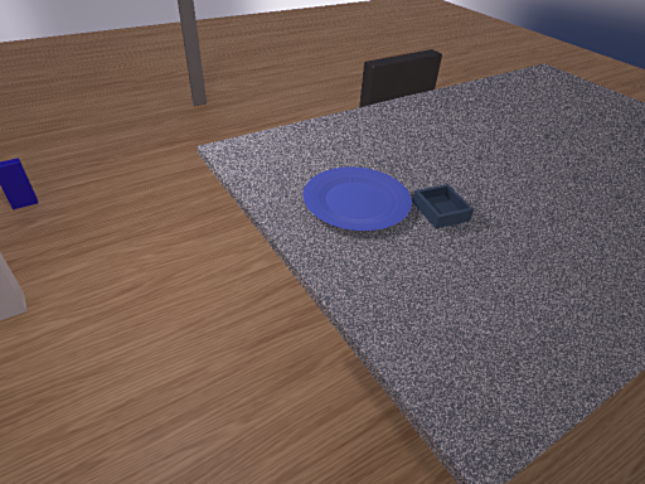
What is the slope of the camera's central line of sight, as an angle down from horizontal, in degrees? 41
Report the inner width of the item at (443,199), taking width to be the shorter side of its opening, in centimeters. 7.6
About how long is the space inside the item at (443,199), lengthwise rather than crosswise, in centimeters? 9.0
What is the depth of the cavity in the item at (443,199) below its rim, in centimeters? 2.5
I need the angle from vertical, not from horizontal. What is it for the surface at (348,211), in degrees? 89
